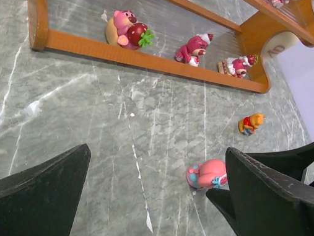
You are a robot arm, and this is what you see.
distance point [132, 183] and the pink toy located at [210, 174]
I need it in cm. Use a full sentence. Taking depth into account, point [132, 183] and the pink toy located at [210, 174] are 10.2 cm apart.
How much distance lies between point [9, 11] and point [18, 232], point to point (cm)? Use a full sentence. The vector from point [9, 11] to point [18, 232] has a length of 29.0 cm.
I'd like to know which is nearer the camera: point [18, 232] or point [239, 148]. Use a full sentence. Of point [18, 232] and point [239, 148], the lower depth value goes to point [18, 232].
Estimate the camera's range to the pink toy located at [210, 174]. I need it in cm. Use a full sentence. Relative to the camera, the pink toy located at [210, 174] sits at a depth of 31.3 cm.
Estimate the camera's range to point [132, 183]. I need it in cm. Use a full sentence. Seen from the camera, point [132, 183] lies at a depth of 29.4 cm.
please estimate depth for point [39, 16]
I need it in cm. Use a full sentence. The distance from the camera to point [39, 16] comes out to 26.2 cm.
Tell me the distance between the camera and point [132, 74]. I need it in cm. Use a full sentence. The camera sees point [132, 74] at a depth of 36.3 cm.
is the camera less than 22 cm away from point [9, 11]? No.
